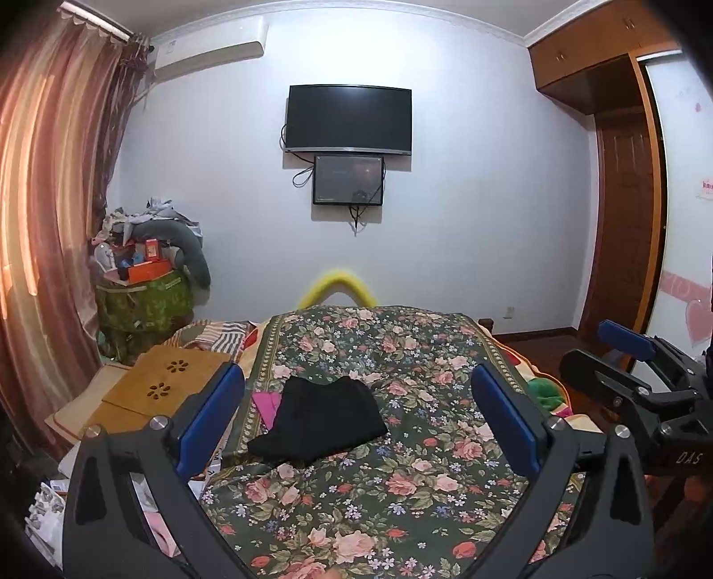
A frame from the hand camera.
Need to know the nearer one: the black pants near x=321, y=418 or the bed near x=415, y=490. The bed
Need to know the nearer one: the spot at pixel x=314, y=83 or the spot at pixel x=217, y=418. The spot at pixel x=217, y=418
Need to know the nearer one: the spot at pixel x=211, y=498 or the spot at pixel x=475, y=113. The spot at pixel x=211, y=498
